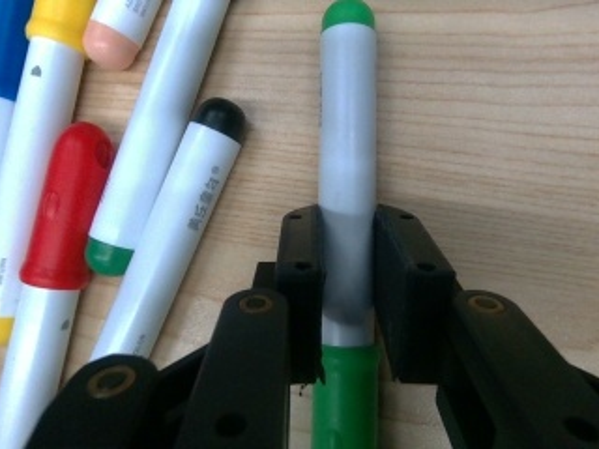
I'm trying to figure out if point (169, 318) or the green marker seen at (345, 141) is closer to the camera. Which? the green marker seen at (345, 141)
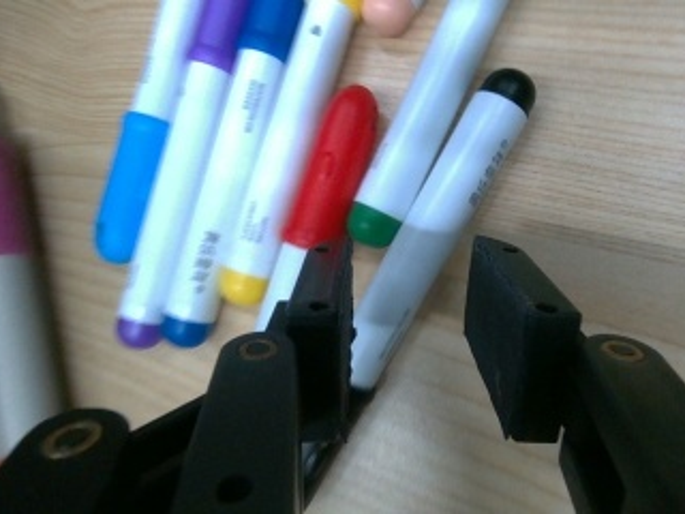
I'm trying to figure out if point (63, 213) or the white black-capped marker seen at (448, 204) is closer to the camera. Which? the white black-capped marker seen at (448, 204)
